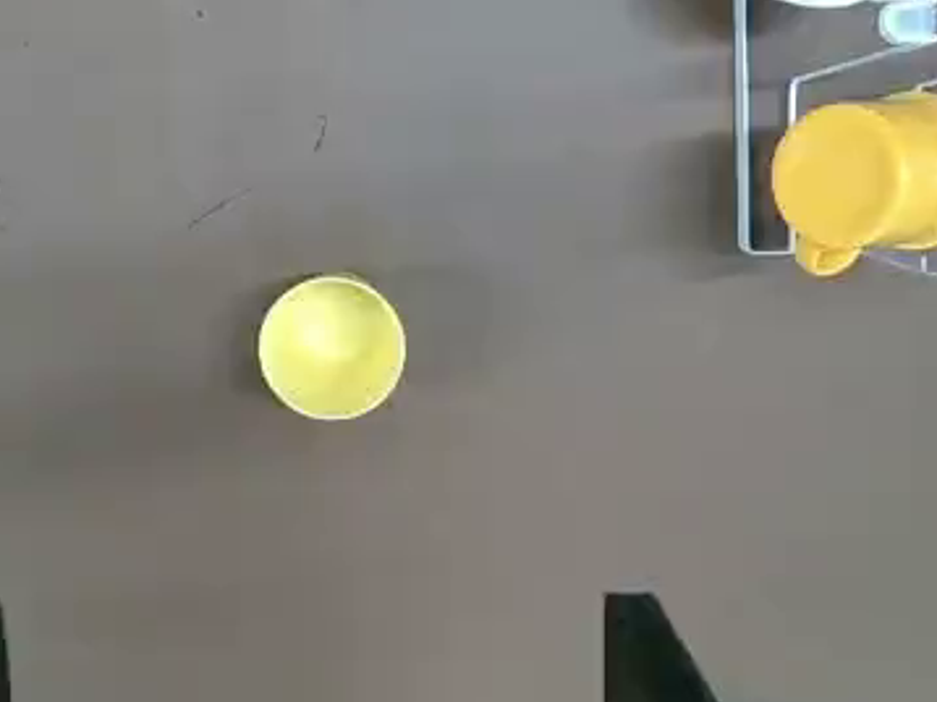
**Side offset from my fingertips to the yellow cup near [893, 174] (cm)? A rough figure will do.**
23 cm to the right

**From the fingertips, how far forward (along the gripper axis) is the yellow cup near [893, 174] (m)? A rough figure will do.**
0.29 m

